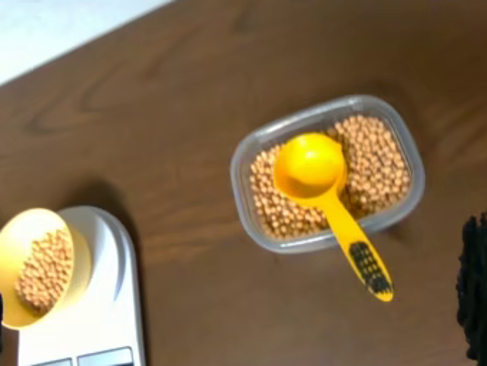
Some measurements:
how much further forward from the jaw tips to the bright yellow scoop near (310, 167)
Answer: 12.0 in more.
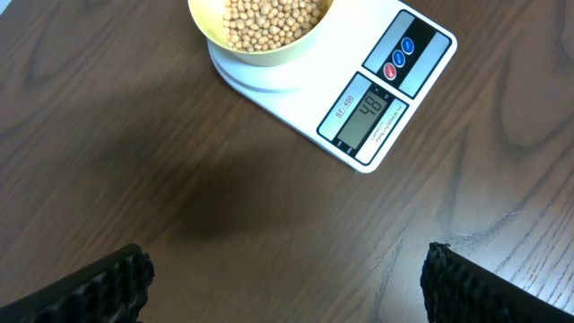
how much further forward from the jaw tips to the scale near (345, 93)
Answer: 7.4 in more.
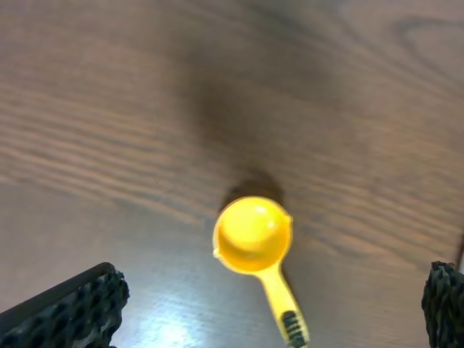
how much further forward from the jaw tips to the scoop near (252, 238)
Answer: 6.5 in more.
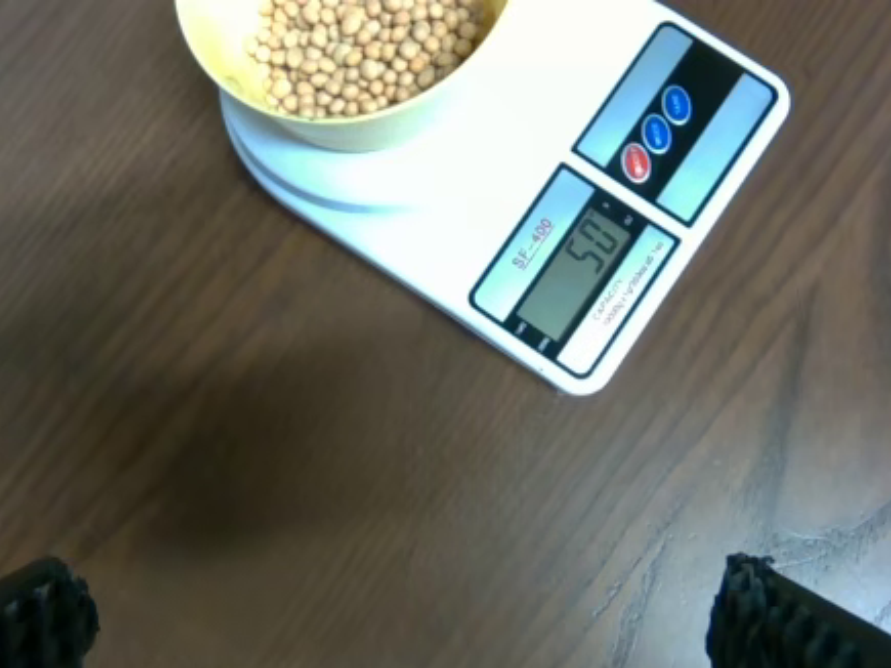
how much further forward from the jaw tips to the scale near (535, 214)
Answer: 7.4 in more.
